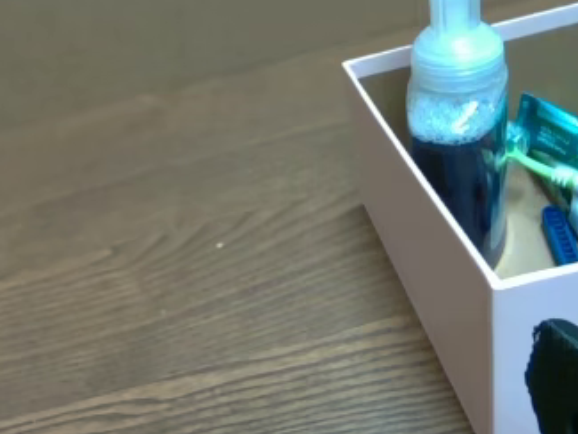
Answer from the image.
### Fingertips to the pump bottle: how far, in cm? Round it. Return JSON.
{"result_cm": 20}

